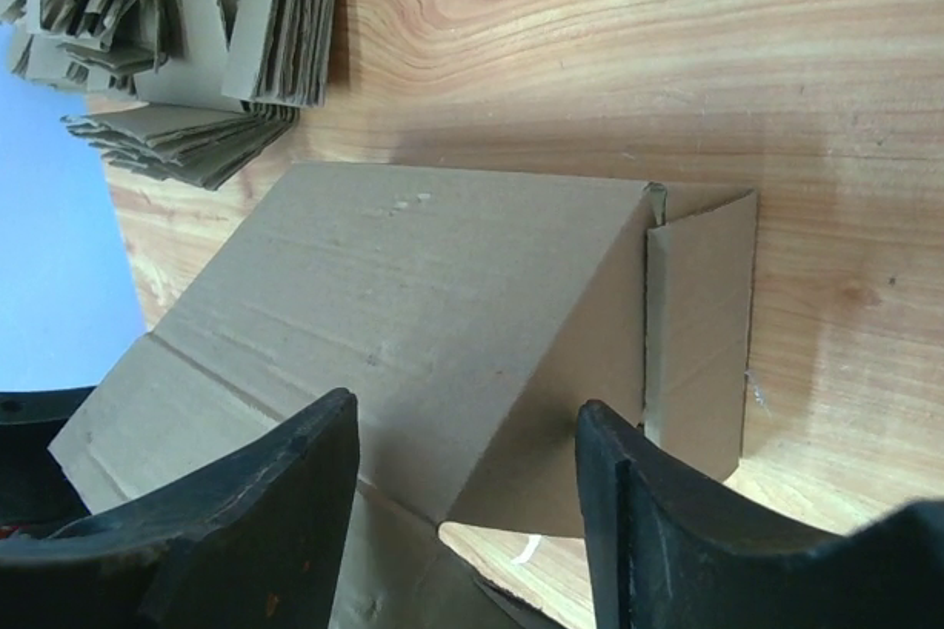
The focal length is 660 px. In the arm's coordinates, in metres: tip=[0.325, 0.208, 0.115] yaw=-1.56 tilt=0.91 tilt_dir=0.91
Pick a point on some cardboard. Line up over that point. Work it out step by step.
Cardboard: at (458, 291)
Going straight down, the gripper lands at: (465, 405)
Offset right in the image ≈ -0.020 m
Offset up in the image ≈ 0.018 m
Image right, in the arm's axes = (cos(yaw), sin(yaw)) = (cos(-1.56), sin(-1.56)) = (0.011, -1.000)
Image up, in the arm's axes = (-sin(yaw), cos(yaw)) = (1.000, 0.011)
Move = offset right × image right + offset up × image up = -0.020 × (0.011, -1.000) + 0.018 × (1.000, 0.011) = (0.018, 0.020) m
Target = tip + move = (0.325, 0.208) + (0.018, 0.020) = (0.343, 0.228) m
Length of the move = √(0.018² + 0.020²) = 0.027 m
Lined up to begin with (within 0.02 m)? 0.027 ≥ 0.02, so no
